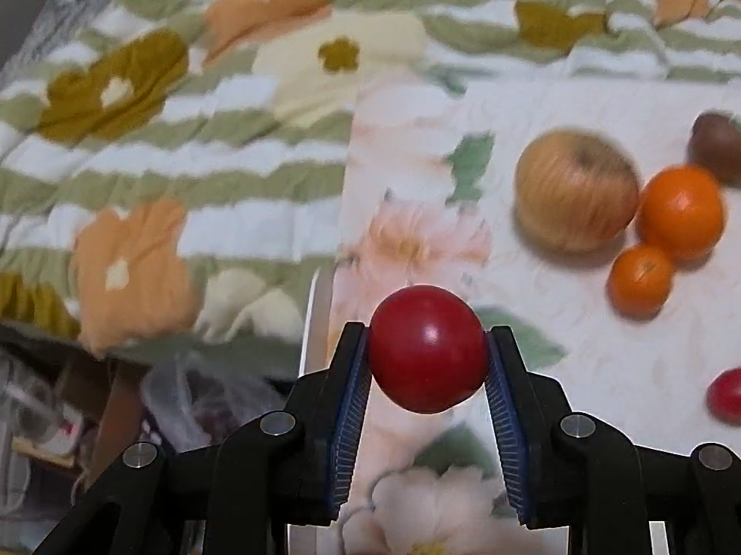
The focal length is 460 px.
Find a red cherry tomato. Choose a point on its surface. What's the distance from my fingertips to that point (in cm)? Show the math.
Where the fingertips would meet: at (427, 341), depth ~ 13.1 cm
Red cherry tomato: at (430, 358), depth ~ 10.2 cm
Ahead = object depth - fingertip depth = 10.2 - 13.1 = -2.9 cm
Right of the fingertips ~ 0.1 cm
Down from the fingertips ~ -0.3 cm
Total distance = sqrt(ahead**2 + right**2 + down**2) = sqrt((-2.9)**2 + 0.1**2 + (-0.3)**2) = 2.9 cm
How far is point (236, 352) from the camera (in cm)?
52.6
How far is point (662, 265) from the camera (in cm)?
22.4
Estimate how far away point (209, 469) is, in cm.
6.6
